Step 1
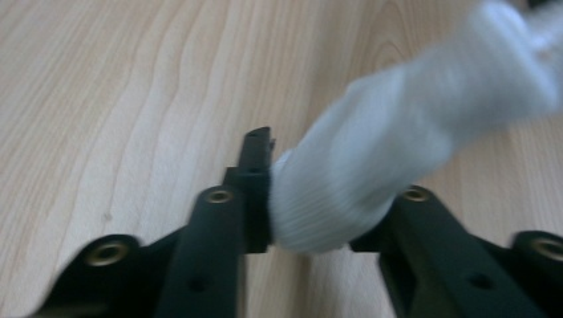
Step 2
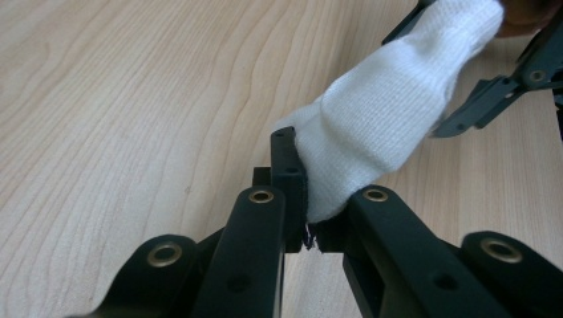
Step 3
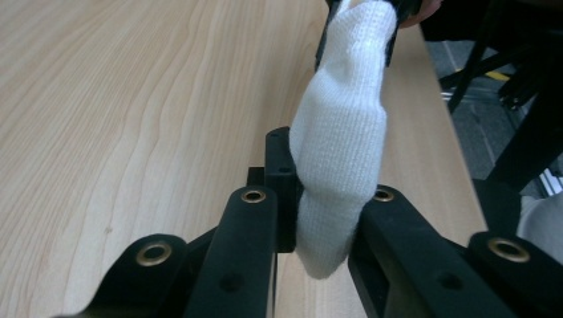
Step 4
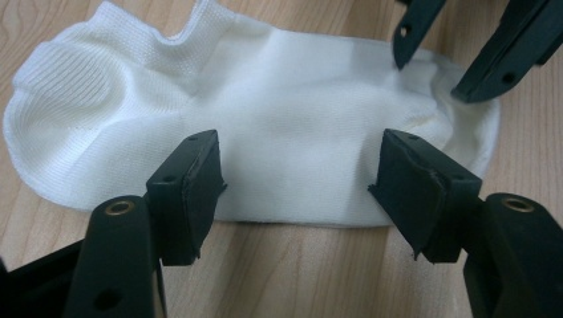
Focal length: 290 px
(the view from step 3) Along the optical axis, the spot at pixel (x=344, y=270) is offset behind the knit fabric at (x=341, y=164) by 88mm.
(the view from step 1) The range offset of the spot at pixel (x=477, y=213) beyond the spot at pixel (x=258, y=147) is 29mm.
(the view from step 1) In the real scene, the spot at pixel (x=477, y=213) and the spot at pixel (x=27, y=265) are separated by 191mm, point to point.
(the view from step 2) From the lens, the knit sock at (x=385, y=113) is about 79mm away.
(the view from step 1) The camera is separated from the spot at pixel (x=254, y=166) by 88mm.
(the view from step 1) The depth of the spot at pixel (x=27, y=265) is 115mm.
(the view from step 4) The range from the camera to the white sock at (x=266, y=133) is 100mm.
